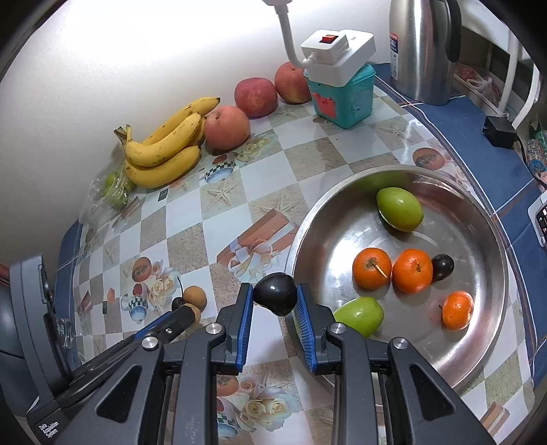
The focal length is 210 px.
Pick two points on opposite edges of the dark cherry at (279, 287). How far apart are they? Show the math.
Real span ≈ 2.4 cm
Endpoints: (267, 308), (288, 275)
Span in pixels = √((288 − 267)² + (308 − 275)²) = 39 px
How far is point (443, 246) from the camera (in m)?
0.167
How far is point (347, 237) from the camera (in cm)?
20.5
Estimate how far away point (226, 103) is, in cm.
35.0
